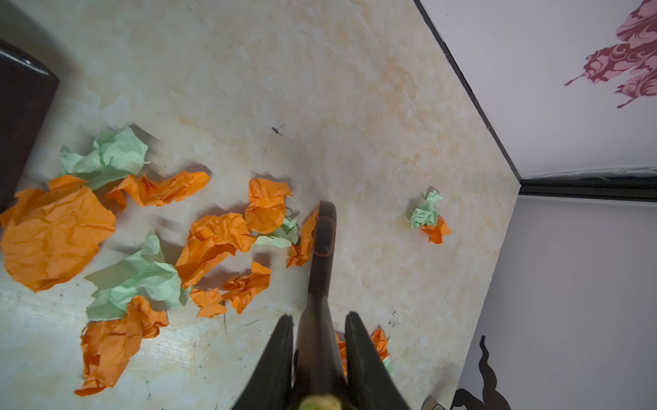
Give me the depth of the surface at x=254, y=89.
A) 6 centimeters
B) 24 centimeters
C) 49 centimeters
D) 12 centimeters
B
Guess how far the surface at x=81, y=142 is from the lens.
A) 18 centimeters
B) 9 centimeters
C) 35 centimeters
A
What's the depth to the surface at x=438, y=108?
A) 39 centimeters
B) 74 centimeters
A
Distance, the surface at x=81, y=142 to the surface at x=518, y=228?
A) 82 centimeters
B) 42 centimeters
A
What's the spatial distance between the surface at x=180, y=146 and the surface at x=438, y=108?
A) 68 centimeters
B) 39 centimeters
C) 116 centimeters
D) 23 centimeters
B
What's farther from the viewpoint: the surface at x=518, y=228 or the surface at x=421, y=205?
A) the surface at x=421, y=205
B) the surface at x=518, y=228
B
